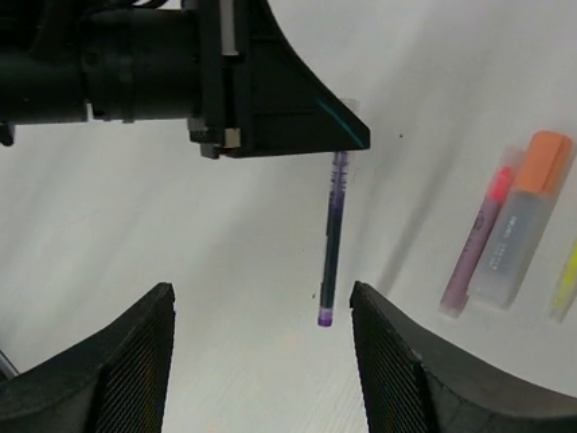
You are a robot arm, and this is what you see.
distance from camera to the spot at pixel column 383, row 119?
About 0.414 m from the camera.
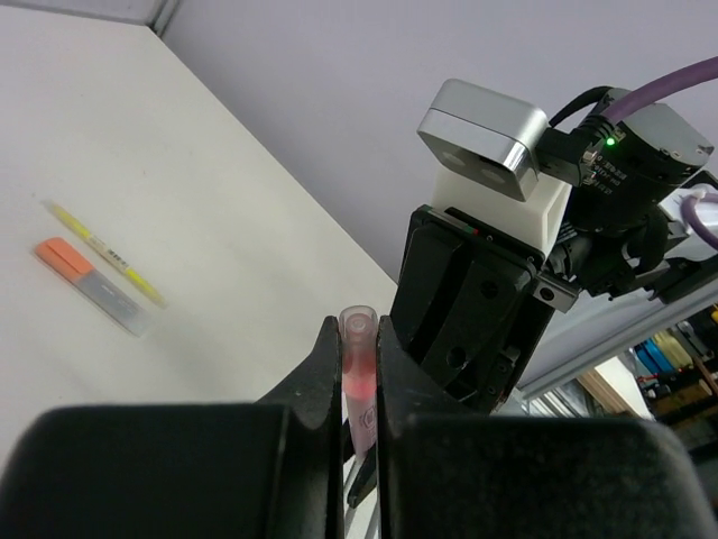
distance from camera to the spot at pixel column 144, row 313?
About 0.422 m from the camera.
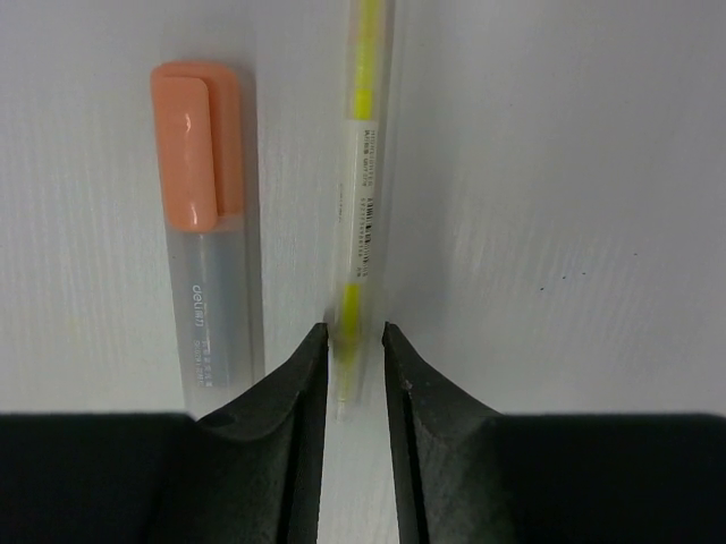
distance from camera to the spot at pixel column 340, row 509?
About 0.178 m from the camera.
